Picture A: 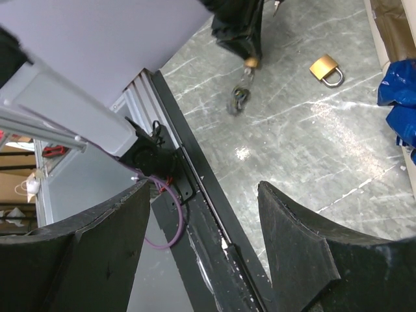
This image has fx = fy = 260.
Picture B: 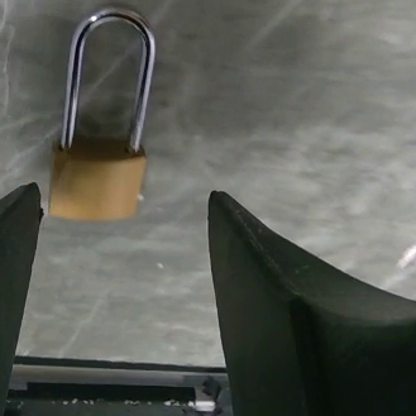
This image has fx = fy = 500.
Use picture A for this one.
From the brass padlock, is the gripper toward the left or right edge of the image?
Left.
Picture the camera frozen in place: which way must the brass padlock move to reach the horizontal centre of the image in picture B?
Right.
